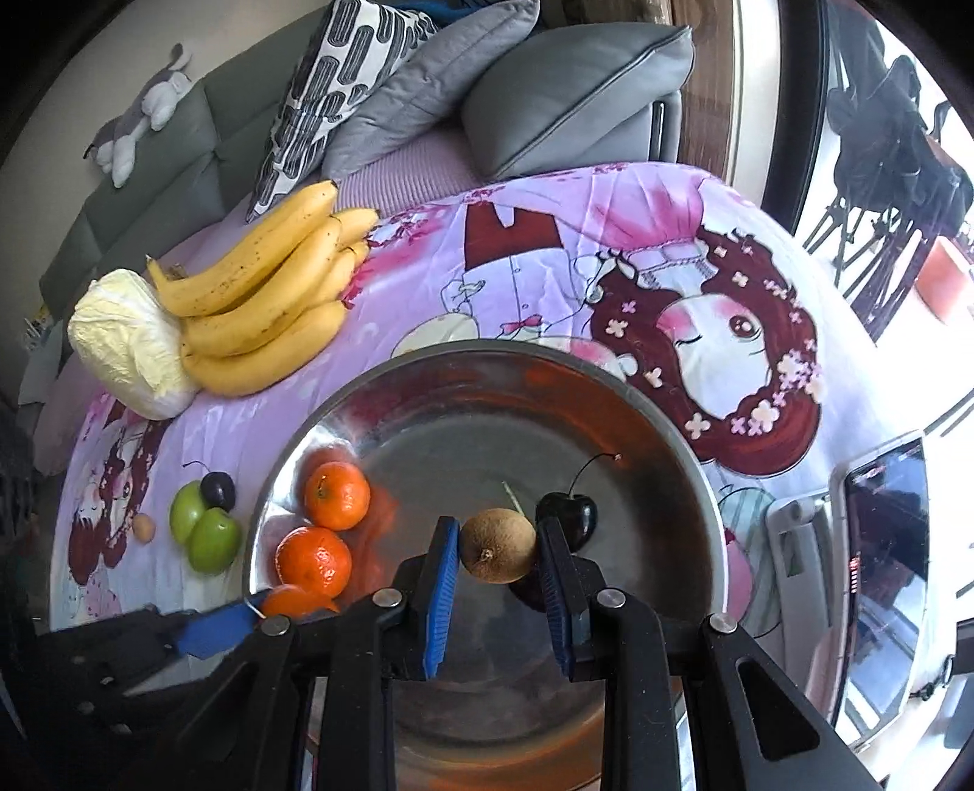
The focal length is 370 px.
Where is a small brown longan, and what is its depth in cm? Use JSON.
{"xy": [498, 542], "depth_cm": 10.9}
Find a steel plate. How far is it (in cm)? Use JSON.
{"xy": [448, 424], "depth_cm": 21.2}
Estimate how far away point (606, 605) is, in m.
0.08
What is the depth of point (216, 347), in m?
0.23
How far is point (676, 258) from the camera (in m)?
0.23
